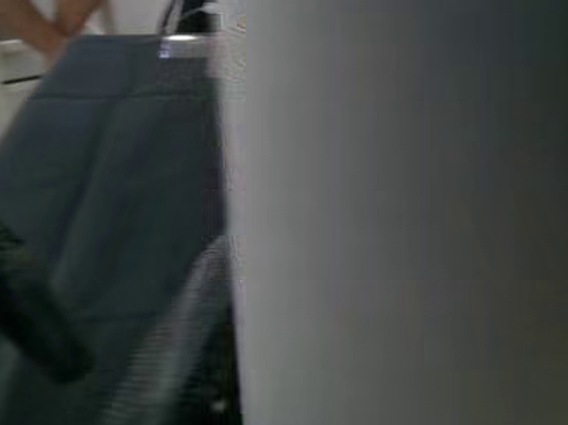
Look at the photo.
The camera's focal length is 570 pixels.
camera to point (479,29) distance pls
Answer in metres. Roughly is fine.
0.04 metres.
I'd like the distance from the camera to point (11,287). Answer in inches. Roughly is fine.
6 inches.
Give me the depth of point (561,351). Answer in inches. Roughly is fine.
2 inches.
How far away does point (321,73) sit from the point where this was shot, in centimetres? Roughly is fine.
4 centimetres.
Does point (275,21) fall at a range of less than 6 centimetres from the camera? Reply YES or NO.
YES.
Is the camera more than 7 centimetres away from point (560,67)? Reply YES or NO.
NO.
